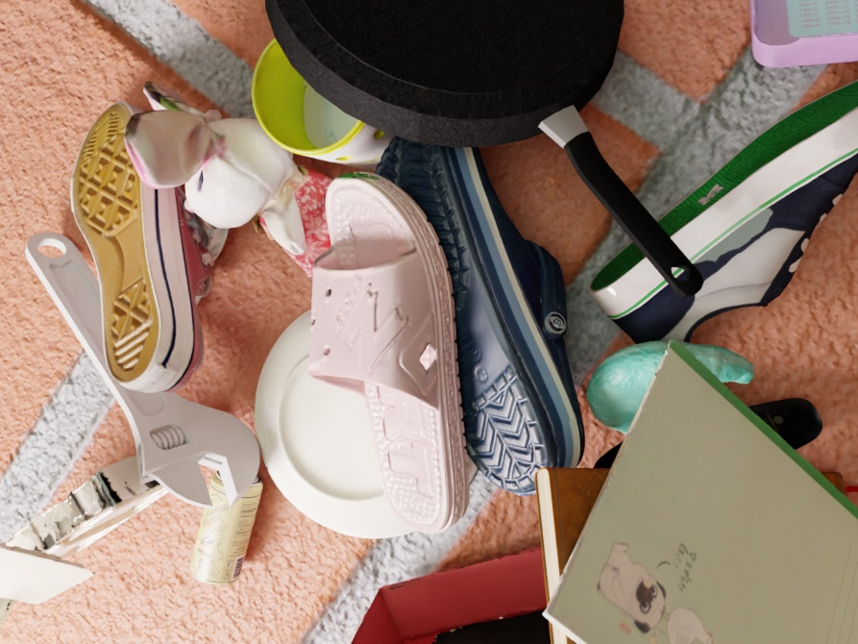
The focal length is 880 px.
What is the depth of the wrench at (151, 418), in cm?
66.7
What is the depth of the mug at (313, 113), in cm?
59.5
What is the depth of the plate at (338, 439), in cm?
64.0
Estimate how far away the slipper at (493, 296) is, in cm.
58.6
